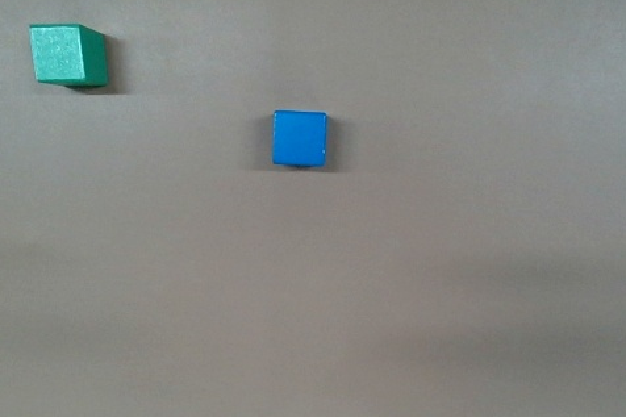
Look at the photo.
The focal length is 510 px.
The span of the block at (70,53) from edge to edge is 6.5 cm.
